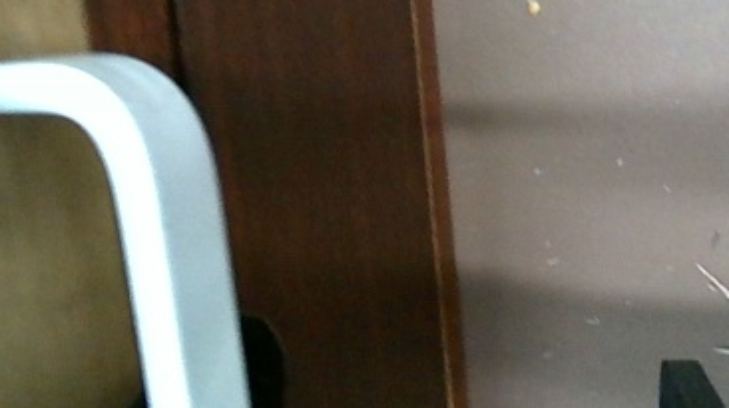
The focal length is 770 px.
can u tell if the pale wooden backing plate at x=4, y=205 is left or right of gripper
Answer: left
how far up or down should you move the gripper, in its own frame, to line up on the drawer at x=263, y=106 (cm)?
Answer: 5.8 cm up
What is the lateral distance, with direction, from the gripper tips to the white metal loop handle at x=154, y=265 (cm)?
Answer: 3.3 cm to the left
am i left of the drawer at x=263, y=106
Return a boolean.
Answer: false
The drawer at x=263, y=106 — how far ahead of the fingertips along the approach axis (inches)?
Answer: 0.6 in
